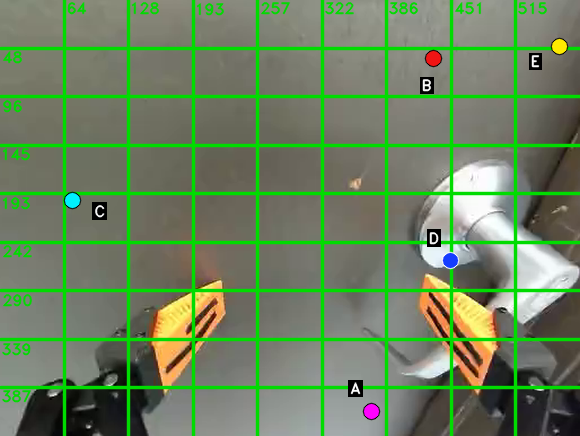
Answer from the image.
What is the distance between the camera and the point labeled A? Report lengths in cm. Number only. 31.8
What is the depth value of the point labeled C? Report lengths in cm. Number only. 13.7
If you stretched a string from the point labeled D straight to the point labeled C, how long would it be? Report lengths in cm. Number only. 23.5
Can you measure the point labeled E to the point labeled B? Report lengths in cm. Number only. 8.0
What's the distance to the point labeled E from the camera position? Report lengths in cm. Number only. 13.6
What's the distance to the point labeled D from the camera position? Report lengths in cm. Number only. 19.2
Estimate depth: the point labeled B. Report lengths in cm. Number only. 13.1
